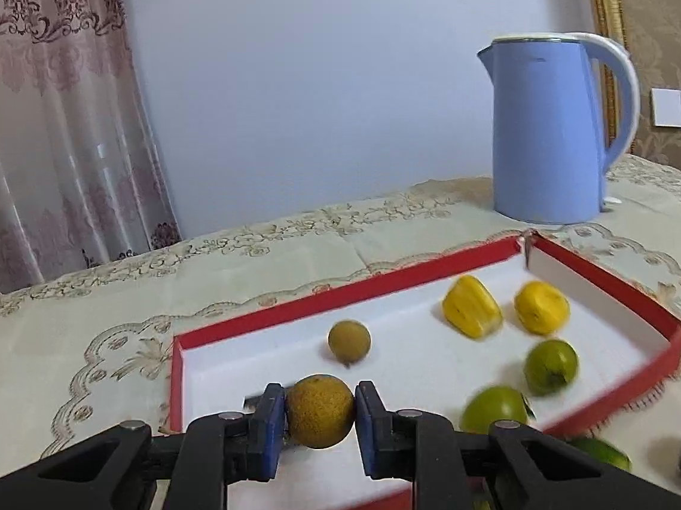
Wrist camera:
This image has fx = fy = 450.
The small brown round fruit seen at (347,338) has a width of 29 mm.
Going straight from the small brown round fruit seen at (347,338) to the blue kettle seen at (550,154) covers 348 mm.
